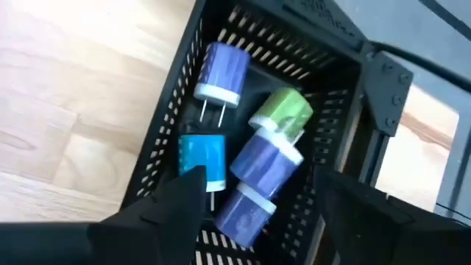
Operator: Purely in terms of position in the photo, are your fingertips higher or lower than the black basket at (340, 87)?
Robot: Lower
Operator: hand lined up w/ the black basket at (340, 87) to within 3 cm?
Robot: No
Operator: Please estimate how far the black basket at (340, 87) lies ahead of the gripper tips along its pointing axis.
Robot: About 7 cm
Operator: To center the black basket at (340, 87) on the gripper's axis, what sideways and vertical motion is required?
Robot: Right: 6 cm / up: 3 cm
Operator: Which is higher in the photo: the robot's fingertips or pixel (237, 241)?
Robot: The robot's fingertips
